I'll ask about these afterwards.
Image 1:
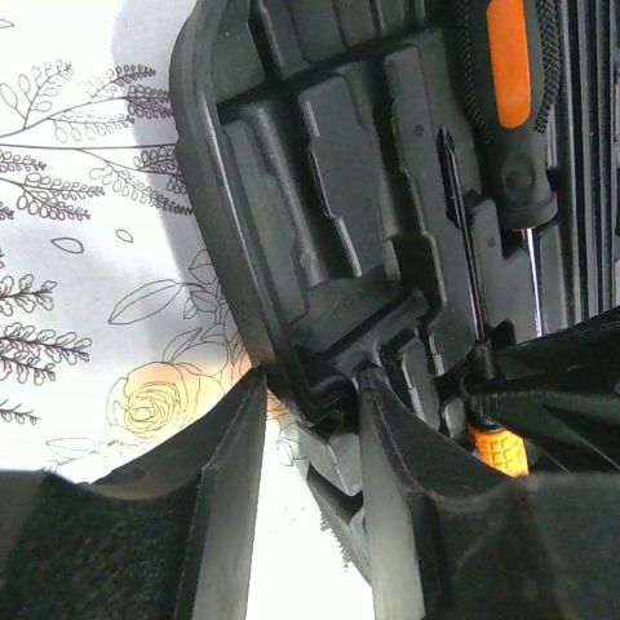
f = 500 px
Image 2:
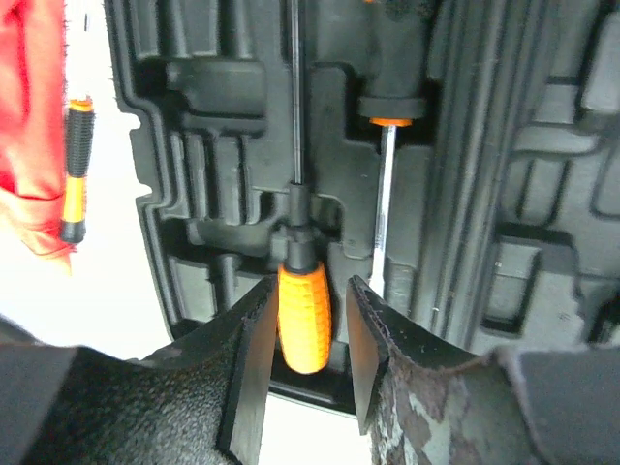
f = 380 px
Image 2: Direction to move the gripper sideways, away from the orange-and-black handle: right.
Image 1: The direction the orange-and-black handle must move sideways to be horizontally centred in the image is left.
